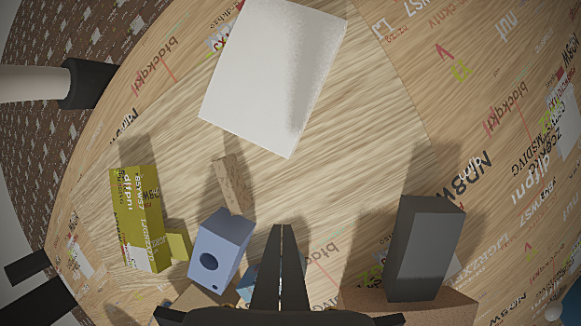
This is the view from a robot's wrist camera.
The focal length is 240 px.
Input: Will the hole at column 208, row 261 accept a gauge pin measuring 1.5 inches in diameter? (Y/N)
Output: N.
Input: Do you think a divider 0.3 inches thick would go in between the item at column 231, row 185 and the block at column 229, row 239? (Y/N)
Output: Y.
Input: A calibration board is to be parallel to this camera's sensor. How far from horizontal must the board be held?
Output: ~15°.
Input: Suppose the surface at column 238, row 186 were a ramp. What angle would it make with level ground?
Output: ~90°.
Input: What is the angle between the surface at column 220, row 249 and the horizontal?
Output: ~0°.
